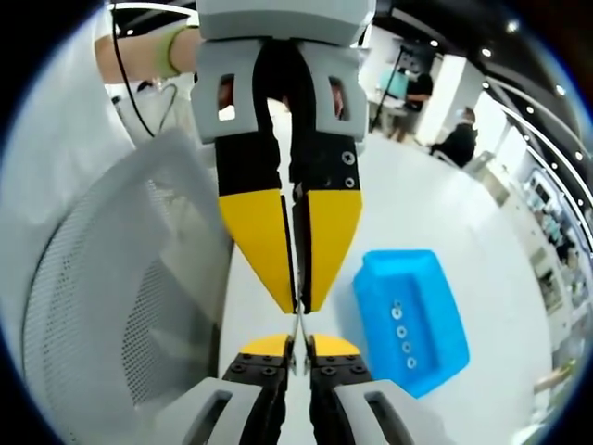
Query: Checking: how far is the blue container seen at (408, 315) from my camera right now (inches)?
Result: Estimated at 8.9 in.
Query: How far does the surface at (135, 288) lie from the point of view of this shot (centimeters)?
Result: The camera is 13.5 cm from the surface at (135, 288).
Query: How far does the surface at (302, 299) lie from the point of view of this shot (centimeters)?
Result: Close to 8.3 cm.
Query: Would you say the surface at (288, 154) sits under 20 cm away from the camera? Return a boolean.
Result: False
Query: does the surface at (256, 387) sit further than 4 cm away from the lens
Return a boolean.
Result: True
